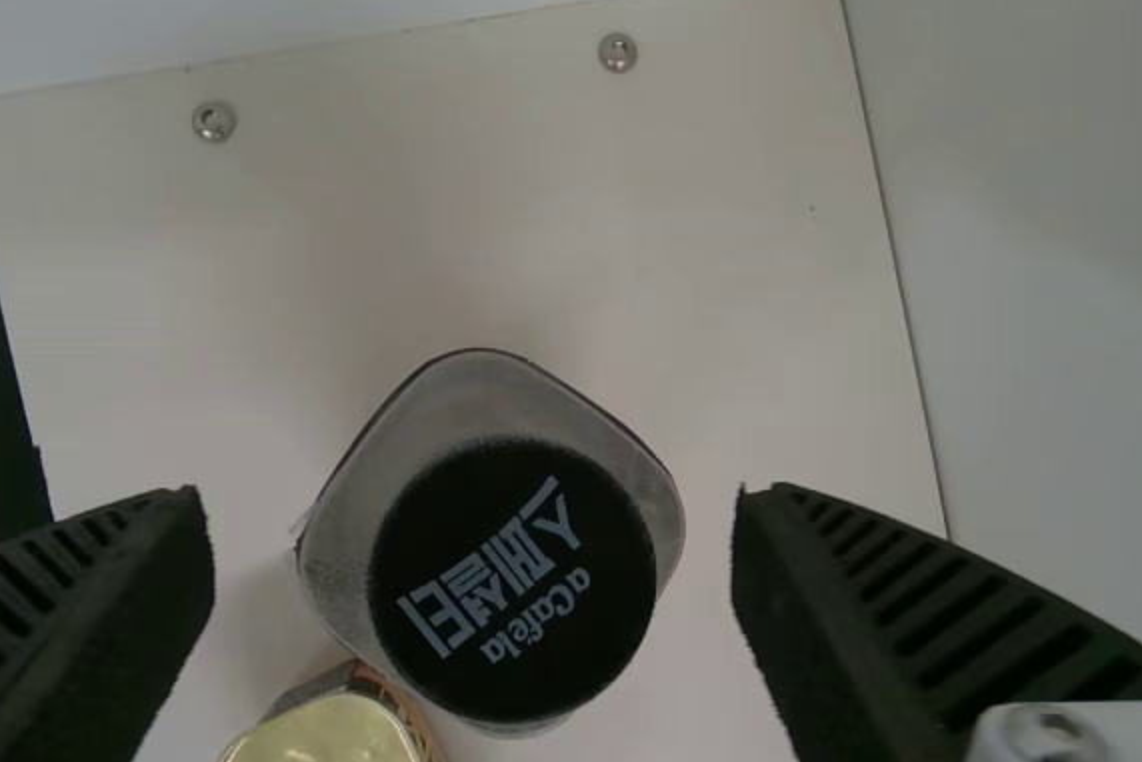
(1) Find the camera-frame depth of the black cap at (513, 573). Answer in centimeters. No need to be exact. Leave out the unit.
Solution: 10
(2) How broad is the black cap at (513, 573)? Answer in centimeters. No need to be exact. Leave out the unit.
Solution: 4
